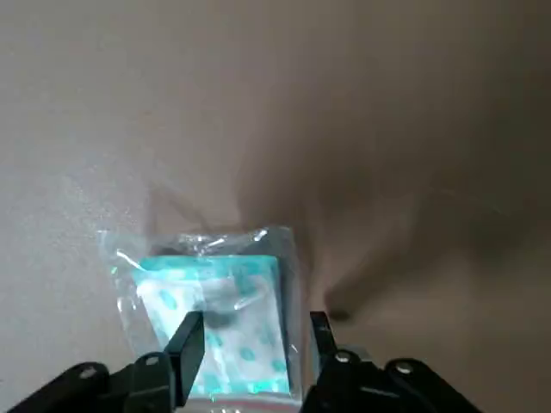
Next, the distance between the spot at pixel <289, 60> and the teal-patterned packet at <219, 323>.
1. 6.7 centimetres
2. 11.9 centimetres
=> 2. 11.9 centimetres
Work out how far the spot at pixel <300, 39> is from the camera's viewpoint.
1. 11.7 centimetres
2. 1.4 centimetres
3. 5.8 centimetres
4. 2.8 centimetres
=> 1. 11.7 centimetres
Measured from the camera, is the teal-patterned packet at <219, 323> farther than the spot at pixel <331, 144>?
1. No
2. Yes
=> 2. Yes
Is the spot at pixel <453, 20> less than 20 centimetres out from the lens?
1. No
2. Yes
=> 2. Yes
